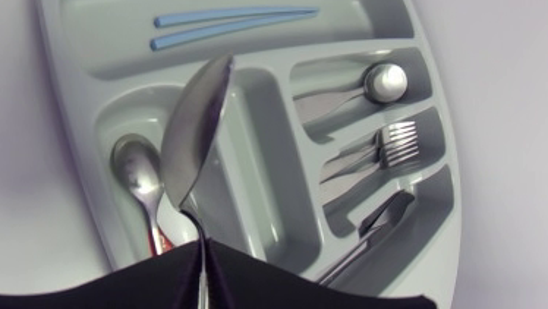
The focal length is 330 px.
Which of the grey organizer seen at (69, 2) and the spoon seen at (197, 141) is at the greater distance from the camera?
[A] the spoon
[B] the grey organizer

[B] the grey organizer

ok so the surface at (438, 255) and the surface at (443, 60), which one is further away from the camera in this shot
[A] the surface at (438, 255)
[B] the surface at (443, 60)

[B] the surface at (443, 60)

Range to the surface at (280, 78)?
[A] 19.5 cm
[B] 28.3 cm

[A] 19.5 cm

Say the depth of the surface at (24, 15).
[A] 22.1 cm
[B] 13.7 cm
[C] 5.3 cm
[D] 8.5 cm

[B] 13.7 cm

